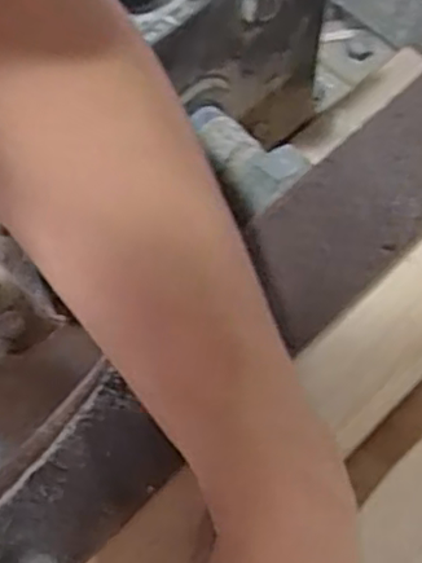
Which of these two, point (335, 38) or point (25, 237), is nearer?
point (25, 237)

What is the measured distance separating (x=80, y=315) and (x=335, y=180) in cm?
12.2

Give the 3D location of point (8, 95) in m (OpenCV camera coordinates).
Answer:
(-0.060, -0.054, 0.243)

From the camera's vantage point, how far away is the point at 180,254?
231 mm

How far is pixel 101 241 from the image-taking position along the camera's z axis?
24.7 cm

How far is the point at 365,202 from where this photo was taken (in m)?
0.31

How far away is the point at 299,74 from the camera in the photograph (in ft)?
1.47

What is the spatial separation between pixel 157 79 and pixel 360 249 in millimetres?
102

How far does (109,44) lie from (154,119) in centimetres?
2.7

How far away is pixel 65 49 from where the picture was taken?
9.57 inches

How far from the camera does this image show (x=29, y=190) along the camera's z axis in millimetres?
252

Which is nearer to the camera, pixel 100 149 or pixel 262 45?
pixel 100 149

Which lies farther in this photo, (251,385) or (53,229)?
(53,229)

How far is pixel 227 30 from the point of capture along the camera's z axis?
367 millimetres

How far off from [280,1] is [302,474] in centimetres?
24.3

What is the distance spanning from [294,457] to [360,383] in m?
0.07

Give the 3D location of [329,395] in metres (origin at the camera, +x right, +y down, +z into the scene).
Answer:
(0.043, 0.041, 0.276)

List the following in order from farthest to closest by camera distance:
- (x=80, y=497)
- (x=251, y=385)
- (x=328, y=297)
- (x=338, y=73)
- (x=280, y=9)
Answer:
(x=338, y=73) > (x=280, y=9) > (x=328, y=297) > (x=80, y=497) > (x=251, y=385)

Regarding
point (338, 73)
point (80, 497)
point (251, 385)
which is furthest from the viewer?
point (338, 73)

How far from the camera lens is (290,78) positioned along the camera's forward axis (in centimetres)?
43.9

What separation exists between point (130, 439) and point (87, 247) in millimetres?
66

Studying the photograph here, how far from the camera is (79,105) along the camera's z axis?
24.0 centimetres

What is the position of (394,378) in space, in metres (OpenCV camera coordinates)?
(0.069, 0.037, 0.286)
